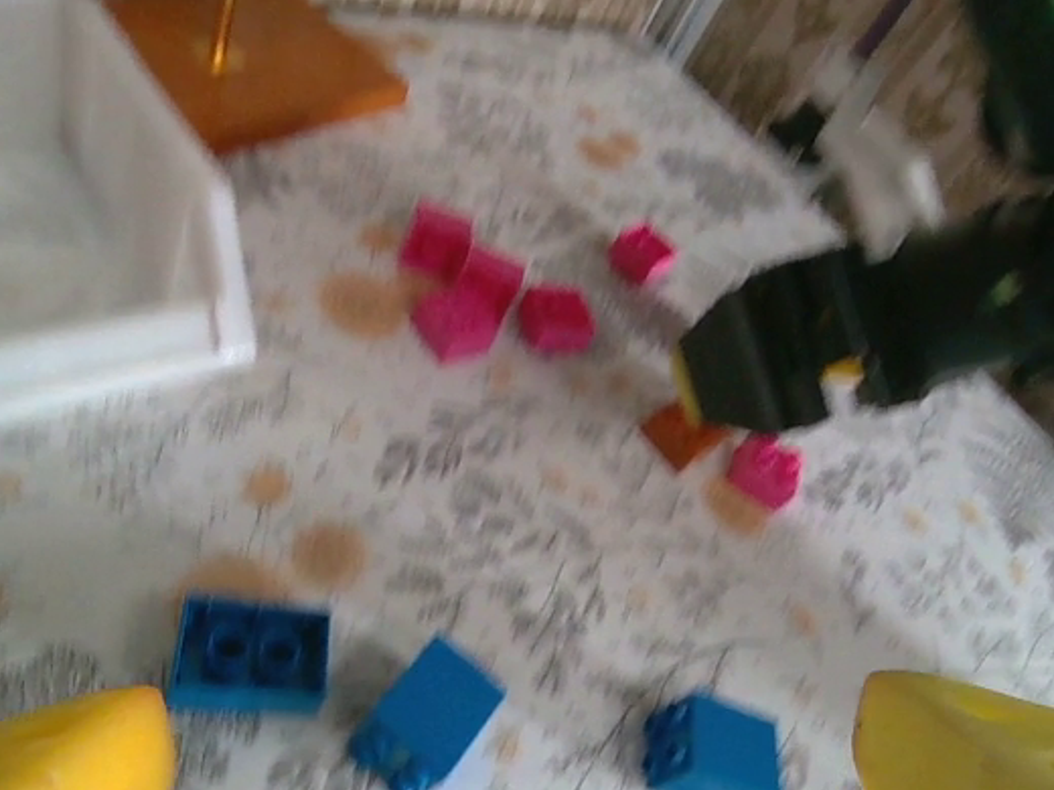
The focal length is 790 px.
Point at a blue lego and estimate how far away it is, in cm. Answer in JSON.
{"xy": [434, 712], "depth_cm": 25.4}
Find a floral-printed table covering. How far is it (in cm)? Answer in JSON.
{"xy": [487, 501], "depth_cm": 35.5}
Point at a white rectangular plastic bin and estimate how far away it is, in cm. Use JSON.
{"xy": [41, 258], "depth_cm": 33.4}
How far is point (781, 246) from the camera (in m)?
0.62
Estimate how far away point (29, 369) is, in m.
0.26
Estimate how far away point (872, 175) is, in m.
0.30
